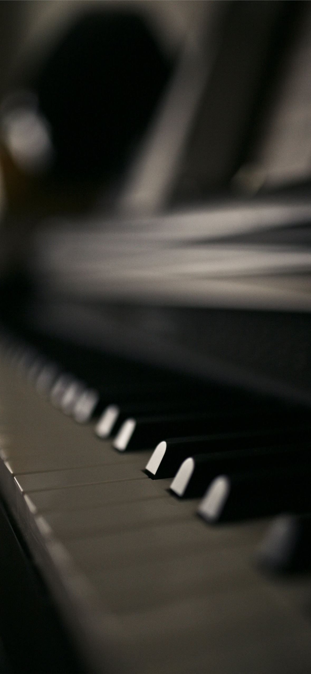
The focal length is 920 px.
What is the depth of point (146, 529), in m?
0.379
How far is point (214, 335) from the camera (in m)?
0.613
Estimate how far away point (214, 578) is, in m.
0.348
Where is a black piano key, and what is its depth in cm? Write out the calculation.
Location: (153, 410)
Edges: (99, 419), (239, 405)
Size in pixels = sqrt((239 - 99)^2 + (419 - 405)^2) = 141 px
True size: about 8.0 cm
Distance from the camera = focal length * true size / size in pixels = 920 * 8.0 / 141 = 52.2 cm
